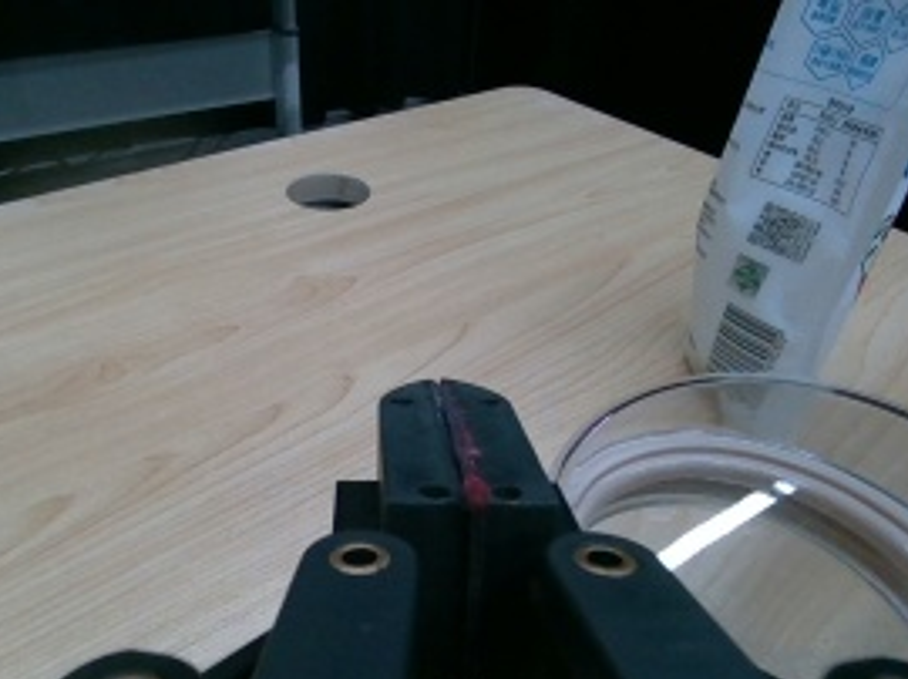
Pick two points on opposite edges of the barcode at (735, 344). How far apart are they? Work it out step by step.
True span: about 2.2 cm
Endpoints: (717, 335), (771, 363)
Span in the image = sqrt((771 - 717)^2 + (363 - 335)^2) = 61 px
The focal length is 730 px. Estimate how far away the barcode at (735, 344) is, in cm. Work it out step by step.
Distance from the camera = focal length * true span / span in the image = 730 * 2.2 / 61 = 26.3 cm
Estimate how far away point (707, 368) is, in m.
0.288
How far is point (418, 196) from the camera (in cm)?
43.2
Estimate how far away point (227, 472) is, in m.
0.260
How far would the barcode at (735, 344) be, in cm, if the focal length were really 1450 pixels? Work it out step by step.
Distance from the camera = focal length * true span / span in the image = 1450 * 2.2 / 61 = 52.3 cm
